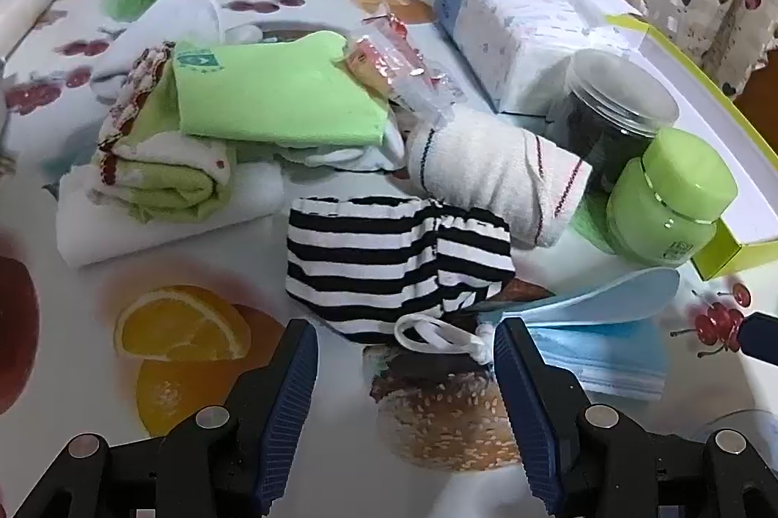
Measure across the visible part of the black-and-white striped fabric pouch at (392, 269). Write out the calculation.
Actual size ~ 8.1 cm
Endpoints: (287, 269), (514, 269)
Size in pixels = 514 - 287 = 227 px
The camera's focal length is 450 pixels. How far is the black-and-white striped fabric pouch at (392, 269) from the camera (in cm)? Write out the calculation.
Distance from the camera = focal length * actual size / size in pixels = 450 * 8.1 / 227 = 16.1 cm
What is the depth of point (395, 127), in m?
0.195
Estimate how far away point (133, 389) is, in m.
0.131
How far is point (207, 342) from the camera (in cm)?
15.0
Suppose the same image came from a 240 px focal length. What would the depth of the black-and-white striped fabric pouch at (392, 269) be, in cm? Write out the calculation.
Distance from the camera = focal length * actual size / size in pixels = 240 * 8.1 / 227 = 8.6 cm
